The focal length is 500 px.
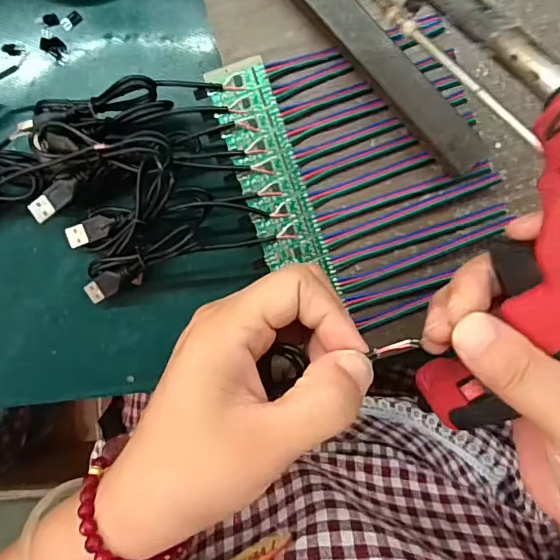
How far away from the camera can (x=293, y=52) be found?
25.8 cm

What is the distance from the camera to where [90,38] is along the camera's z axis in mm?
287

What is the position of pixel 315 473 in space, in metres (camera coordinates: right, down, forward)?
(0.018, 0.098, 0.270)

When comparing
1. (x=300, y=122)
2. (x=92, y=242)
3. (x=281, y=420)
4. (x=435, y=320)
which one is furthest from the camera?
(x=92, y=242)

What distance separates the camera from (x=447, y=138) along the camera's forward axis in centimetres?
24.8

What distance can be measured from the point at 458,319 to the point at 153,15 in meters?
0.24

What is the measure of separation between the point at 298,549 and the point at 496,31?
220 mm

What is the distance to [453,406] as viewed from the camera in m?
0.23

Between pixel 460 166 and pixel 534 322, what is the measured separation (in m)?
0.10

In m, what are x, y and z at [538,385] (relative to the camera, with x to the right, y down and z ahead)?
(0.089, 0.035, 0.178)

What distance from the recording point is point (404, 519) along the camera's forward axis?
26.7cm

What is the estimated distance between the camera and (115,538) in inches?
7.59

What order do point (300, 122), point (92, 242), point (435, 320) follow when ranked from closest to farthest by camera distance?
point (435, 320), point (300, 122), point (92, 242)

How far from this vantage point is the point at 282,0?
257 millimetres

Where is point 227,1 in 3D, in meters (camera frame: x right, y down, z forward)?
(-0.029, -0.150, 0.257)

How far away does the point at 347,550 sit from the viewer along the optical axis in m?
0.22

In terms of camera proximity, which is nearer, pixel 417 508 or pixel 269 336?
pixel 269 336

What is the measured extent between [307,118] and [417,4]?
3.25 inches

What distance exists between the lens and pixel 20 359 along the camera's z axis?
30.7cm

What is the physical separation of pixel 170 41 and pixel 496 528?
322 mm

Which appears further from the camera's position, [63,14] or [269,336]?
[63,14]

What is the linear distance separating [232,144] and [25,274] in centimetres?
15.2

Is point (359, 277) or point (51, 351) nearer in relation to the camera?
point (359, 277)
